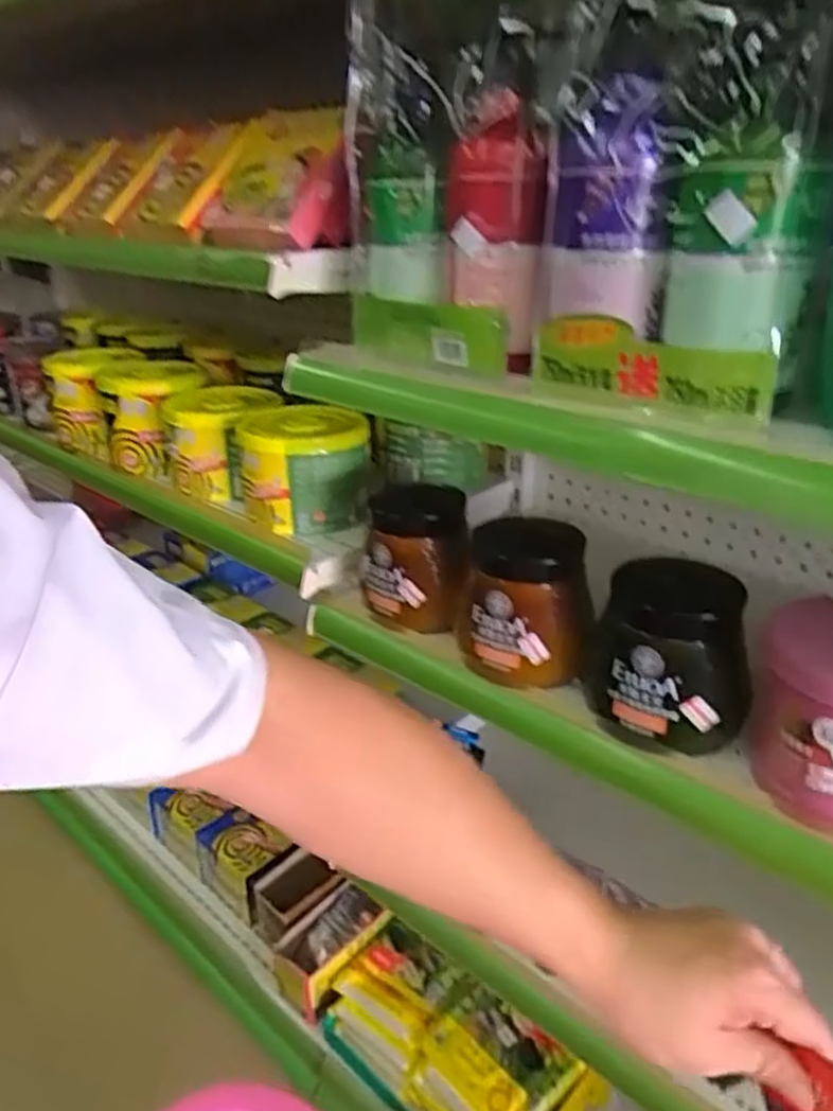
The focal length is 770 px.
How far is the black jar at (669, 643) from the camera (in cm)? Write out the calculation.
Endpoints: (668, 557), (668, 751)
True span ≈ 14.1 cm
Apparent span = 751 - 557 = 194 px
Depth = focal length * true span / apparent span = 770 * 14.1 / 194 = 56.0 cm
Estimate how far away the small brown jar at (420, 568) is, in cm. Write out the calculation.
Endpoints: (414, 483), (414, 632)
True span ≈ 13.4 cm
Apparent span = 632 - 483 = 149 px
Depth = focal length * true span / apparent span = 770 * 13.4 / 149 = 69.2 cm
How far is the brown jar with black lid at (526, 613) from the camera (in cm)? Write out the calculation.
Endpoints: (525, 516), (525, 688)
True span ≈ 14.0 cm
Apparent span = 688 - 516 = 172 px
Depth = focal length * true span / apparent span = 770 * 14.0 / 172 = 62.7 cm
